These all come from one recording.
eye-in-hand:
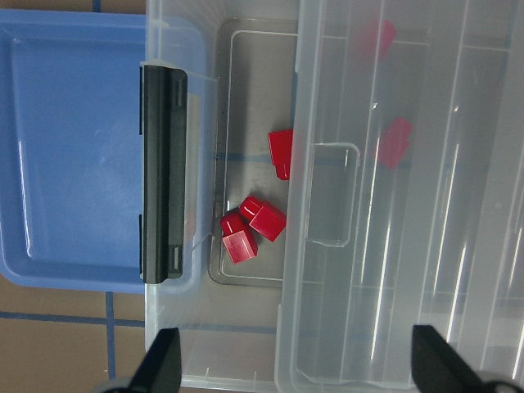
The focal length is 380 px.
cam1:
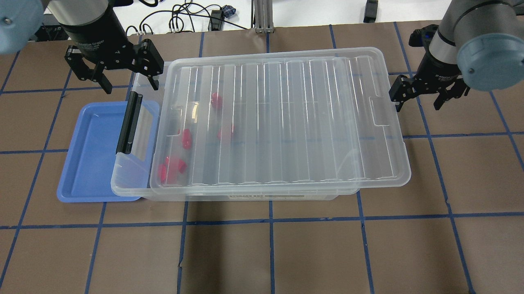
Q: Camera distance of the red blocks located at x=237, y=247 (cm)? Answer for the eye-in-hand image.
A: 45.1
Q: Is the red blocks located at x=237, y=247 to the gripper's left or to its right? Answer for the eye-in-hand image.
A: left
